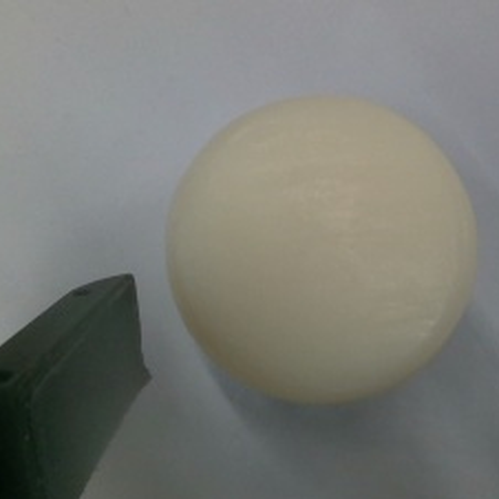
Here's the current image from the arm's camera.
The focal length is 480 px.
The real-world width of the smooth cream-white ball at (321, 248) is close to 63 millimetres.
